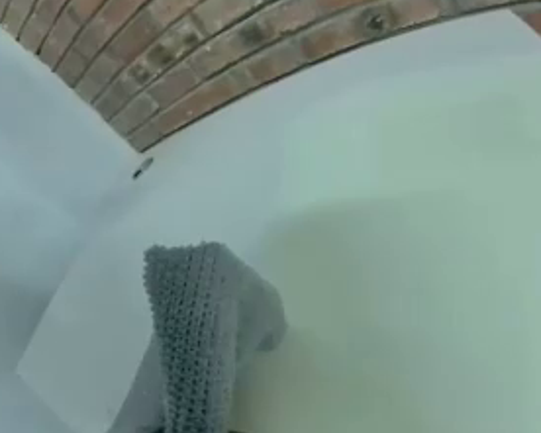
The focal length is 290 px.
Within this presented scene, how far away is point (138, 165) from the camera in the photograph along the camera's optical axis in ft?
2.274

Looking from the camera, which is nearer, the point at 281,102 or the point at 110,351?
the point at 110,351

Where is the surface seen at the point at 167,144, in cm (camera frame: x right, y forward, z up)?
(-22.8, 66.2, 17.4)

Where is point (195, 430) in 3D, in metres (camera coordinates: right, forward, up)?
(-0.019, 0.066, -0.059)

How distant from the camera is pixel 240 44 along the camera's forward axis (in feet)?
1.663

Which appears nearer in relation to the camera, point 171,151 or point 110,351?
point 110,351

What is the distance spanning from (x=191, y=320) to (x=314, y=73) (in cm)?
50.9

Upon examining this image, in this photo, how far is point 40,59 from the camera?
1.810 ft

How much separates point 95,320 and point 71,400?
12.6cm

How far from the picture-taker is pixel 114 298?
0.376m

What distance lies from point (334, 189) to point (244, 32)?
350 mm

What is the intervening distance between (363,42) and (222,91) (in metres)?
0.268

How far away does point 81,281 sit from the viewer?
47.3 centimetres

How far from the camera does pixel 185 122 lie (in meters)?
0.654

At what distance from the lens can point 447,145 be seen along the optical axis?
0.910 ft

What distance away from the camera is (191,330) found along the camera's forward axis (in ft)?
0.246

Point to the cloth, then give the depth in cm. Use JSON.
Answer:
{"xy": [200, 334], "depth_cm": 7.5}

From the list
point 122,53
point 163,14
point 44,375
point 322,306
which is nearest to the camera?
point 322,306

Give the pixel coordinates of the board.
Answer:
(502, 245)
